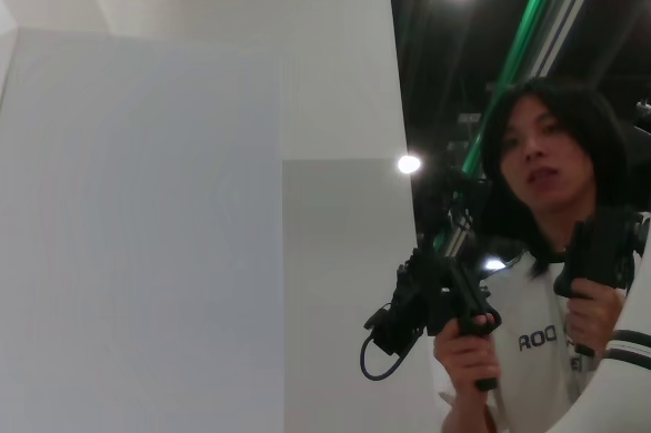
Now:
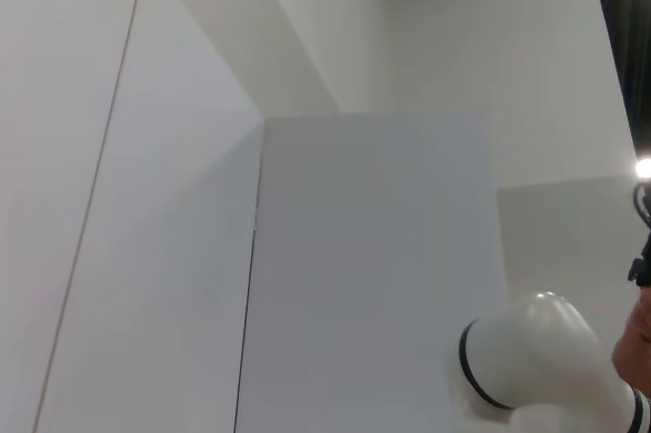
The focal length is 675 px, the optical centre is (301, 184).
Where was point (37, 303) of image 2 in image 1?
out of view
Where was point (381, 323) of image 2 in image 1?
[138, 278]
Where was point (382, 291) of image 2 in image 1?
[144, 242]
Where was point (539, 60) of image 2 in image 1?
[329, 38]
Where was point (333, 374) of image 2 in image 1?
[72, 336]
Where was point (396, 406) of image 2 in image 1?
[144, 374]
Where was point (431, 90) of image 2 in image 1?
[221, 52]
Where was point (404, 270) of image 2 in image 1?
[173, 219]
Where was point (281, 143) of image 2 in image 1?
[37, 59]
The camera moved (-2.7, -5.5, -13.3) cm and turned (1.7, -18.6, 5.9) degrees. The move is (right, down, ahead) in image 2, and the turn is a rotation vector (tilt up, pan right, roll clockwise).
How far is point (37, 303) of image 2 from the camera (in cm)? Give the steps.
Same point in image 1: out of view, so can't triangulate
Depth ≈ 61.9 cm
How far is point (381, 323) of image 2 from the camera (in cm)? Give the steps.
Same point in image 1: (138, 278)
Lens distortion: small
Corrected for the turn = (138, 278) rotated by (-1.7, 18.6, -5.9) degrees = (371, 301)
Shift in y = 301 − 323 = -22 px
Pixels from centre = 301 − 184 = 117 px
Depth = (focal length × move down − pixels from centre × move ahead) / shift = (675 × (-5.5) − 117 × (-13.3)) / (-22) = (-3712.5 − (-1556.1)) / (-22) = -2156.4 / (-22) = 98.0 cm
